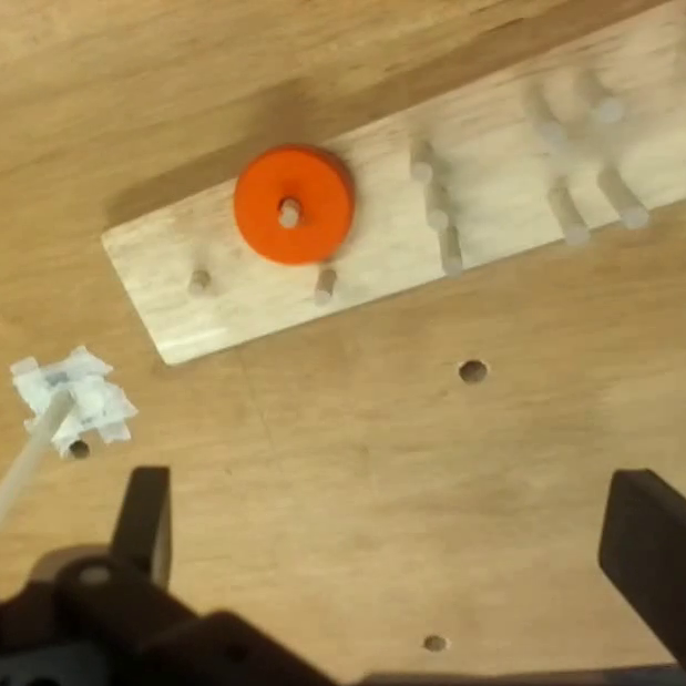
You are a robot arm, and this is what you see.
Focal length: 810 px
width (the orange disc): 36 millimeters
depth at the wooden peg board: 257 millimeters
